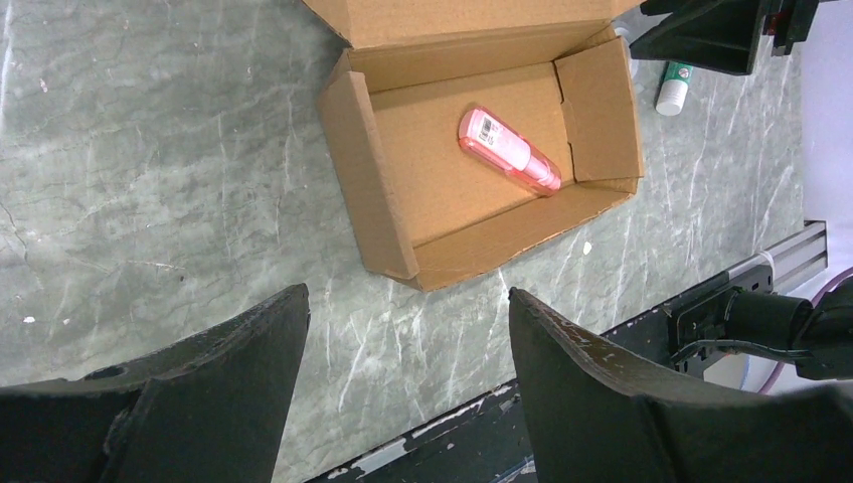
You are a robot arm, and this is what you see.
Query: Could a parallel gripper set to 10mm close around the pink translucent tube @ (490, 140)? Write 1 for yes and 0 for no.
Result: 0
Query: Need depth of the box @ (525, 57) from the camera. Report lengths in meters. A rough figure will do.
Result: approx. 0.27m
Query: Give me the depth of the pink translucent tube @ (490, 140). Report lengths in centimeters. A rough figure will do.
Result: approx. 26cm
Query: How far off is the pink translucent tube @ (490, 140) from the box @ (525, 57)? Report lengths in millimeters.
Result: approx. 62mm
